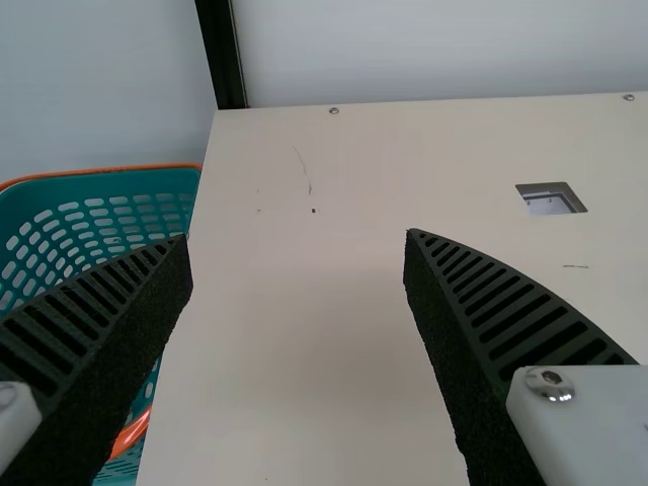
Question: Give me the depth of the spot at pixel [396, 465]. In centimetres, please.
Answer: 26.4 cm

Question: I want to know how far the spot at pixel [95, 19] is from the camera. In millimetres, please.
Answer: 524 mm

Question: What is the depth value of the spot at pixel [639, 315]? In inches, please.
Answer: 13.4 in

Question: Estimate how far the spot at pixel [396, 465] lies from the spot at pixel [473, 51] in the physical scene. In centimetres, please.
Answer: 55.7 cm

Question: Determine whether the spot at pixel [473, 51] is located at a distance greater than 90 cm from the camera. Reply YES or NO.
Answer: NO

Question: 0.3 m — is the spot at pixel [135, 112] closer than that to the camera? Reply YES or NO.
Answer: NO

